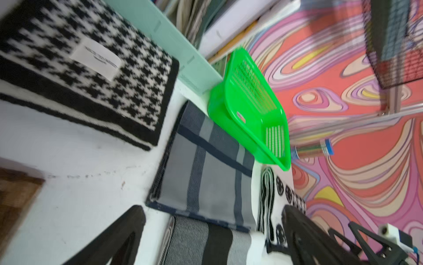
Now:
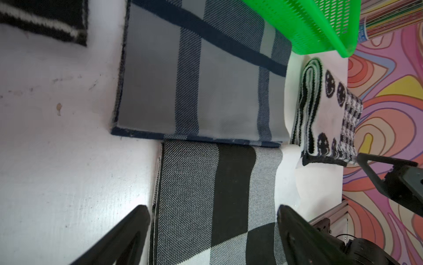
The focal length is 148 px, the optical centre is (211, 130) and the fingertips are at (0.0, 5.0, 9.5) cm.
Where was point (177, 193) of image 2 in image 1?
[176, 262]
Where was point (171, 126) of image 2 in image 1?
[183, 204]
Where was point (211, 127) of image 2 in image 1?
[206, 208]
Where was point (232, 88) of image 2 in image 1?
[219, 182]
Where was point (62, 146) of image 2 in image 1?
[115, 210]
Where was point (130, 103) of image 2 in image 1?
[165, 186]
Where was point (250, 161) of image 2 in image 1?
[228, 242]
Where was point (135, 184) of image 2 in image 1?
[147, 250]
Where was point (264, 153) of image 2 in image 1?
[238, 236]
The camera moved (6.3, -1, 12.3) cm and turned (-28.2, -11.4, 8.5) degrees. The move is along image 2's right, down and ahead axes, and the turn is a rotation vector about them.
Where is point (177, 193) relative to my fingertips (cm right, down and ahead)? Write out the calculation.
Match in image 1: (176, 262)
Lens distortion: small
Corrected for the turn = (176, 262) rotated by (28.2, 11.4, -8.5) degrees = (221, 166)
Parallax in x = 221 − 177 = 44 px
Pixels from centre = 221 − 211 = 10 px
Depth = (focal length × move right − pixels from centre × move ahead) / parallax = (148 × 6.3 − 10 × 12.3) / 44 = (932.4 − 123) / 44 = 809.4 / 44 = 18.4 cm
Right of the camera ≈ -4.3 cm
Down from the camera ≈ 7.4 cm
Offset = (right, down, depth) − fingertips = (-4.3, 7.4, 18.4) − (0.0, 5.0, 9.5) = (-4.3, 2.4, 8.9) cm
Between the fingers? no
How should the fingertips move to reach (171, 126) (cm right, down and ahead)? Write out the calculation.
Match in image 1: (183, 204)
Lens distortion: small
Corrected for the turn = (183, 204) rotated by (28.2, 11.4, -8.5) degrees = (219, 126)
Parallax in x = 219 − 171 = 48 px
Pixels from centre = 219 − 211 = 8 px
Depth = (focal length × move right − pixels from centre × move ahead) / parallax = (148 × 6.3 − 8 × 12.3) / 48 = (932.4 − 98.4) / 48 = 834 / 48 = 17.4 cm
Right of the camera = (x − centre x) × depth / focal length = (171 − 211) × 17.4 / 148 = -4.7 cm
Down from the camera = (y − centre y) × depth / focal length = (126 − 130) × 17.4 / 148 = -0.5 cm
Offset = (right, down, depth) − fingertips = (-4.7, -0.5, 17.4) − (0.0, 5.0, 9.5) = (-4.7, -5.5, 7.9) cm
Between the fingers? no
